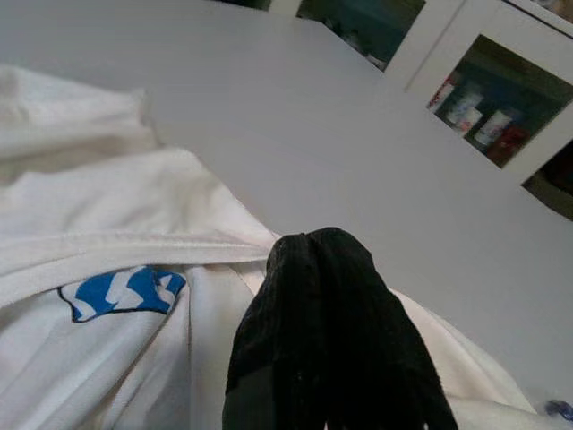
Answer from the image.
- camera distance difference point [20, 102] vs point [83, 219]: 3 centimetres
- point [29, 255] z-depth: 14 centimetres
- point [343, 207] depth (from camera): 28 centimetres
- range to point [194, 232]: 19 centimetres
